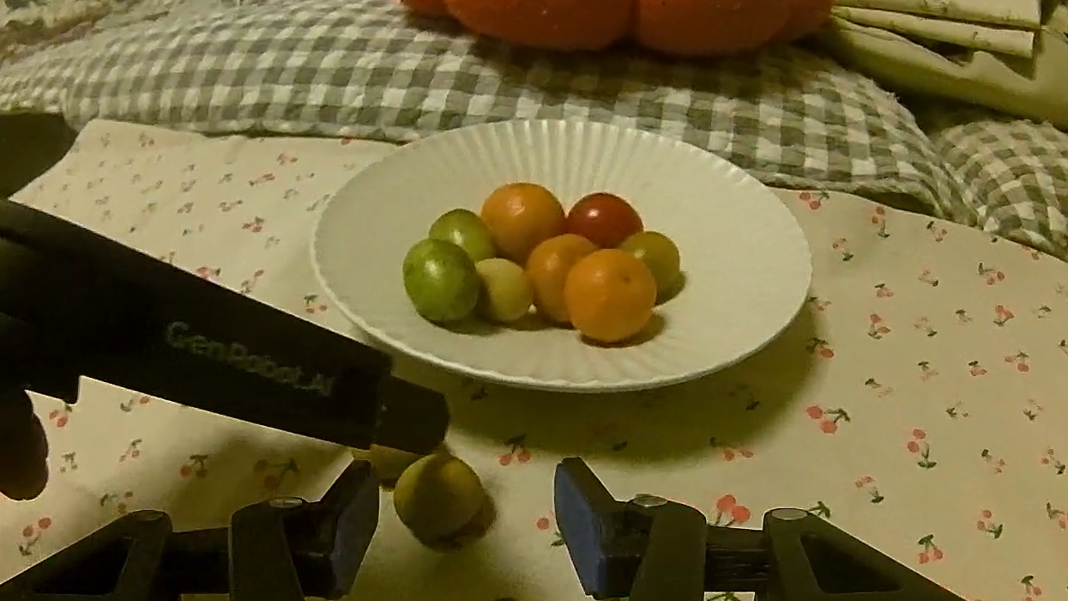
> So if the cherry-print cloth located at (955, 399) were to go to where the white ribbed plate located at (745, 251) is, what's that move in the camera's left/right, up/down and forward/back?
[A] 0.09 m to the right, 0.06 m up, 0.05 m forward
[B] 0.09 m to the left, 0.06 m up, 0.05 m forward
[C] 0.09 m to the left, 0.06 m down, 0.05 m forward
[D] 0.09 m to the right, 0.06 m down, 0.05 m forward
B
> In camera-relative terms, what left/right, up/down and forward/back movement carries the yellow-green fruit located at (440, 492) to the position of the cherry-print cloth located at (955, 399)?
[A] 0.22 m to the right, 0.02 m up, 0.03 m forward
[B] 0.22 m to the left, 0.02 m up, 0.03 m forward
A
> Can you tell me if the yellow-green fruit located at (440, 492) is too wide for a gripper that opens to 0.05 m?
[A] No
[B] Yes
A
